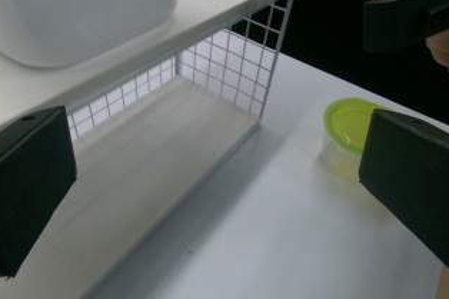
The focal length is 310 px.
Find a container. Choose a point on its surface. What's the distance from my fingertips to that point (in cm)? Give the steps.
Where the fingertips would meet: at (224, 145), depth: about 11.2 cm
Container: at (348, 113), depth: about 36.8 cm
Ahead = object depth - fingertip depth = 36.8 - 11.2 = 25.6 cm
Right of the fingertips: about 17.3 cm
Down from the fingertips: about -2.2 cm
Distance = sqrt(ahead^2 + right^2 + down^2) = sqrt(25.6^2 + 17.3^2 + (-2.2)^2) = 31.0 cm
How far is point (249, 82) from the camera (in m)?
0.506
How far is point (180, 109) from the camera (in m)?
0.427
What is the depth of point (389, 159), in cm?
8.5
